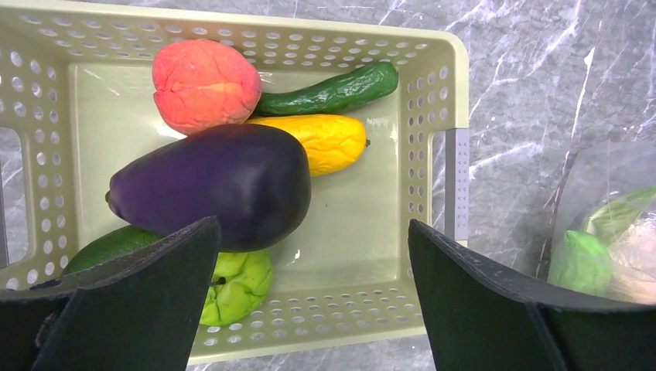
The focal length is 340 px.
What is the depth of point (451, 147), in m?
0.237
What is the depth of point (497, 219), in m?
0.342
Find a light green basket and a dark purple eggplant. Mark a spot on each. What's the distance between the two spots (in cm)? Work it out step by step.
Light green basket: pixel (78, 46), depth ≈ 21.7 cm
Dark purple eggplant: pixel (230, 173), depth ≈ 17.2 cm
Difference across the image ≈ 14.2 cm
Depth difference = 21.7 - 17.2 = 4.5 cm
Distance = √(difference across the image² + depth difference²) = √(14.2² + 4.5²) = 14.9 cm
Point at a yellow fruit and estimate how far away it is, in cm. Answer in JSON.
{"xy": [331, 135], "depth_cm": 24.3}
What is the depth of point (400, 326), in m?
0.233
